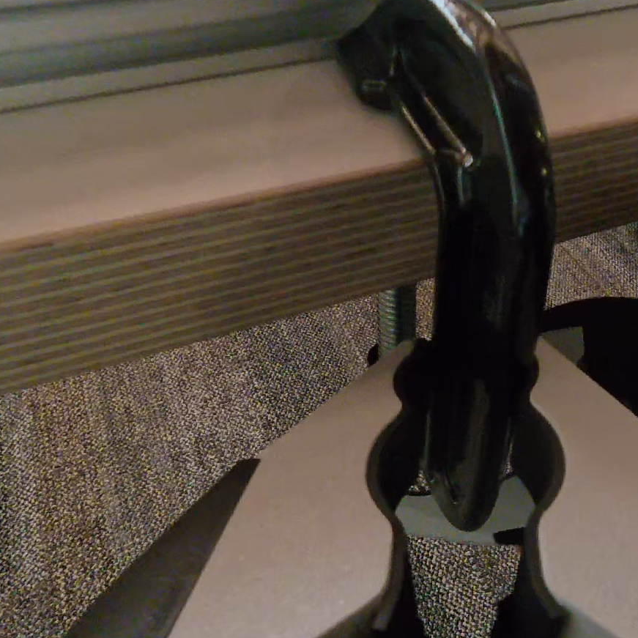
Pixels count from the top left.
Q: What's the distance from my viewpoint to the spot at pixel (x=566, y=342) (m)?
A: Approx. 0.213 meters.
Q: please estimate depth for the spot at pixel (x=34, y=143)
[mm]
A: Approx. 130 millimeters.
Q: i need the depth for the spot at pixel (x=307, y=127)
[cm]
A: Approx. 12.9 centimeters.
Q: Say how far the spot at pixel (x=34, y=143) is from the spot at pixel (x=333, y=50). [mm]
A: Approx. 65 millimeters.
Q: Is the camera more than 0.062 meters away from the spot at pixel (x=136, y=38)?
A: Yes.
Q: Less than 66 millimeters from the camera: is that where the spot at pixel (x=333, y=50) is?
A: No.
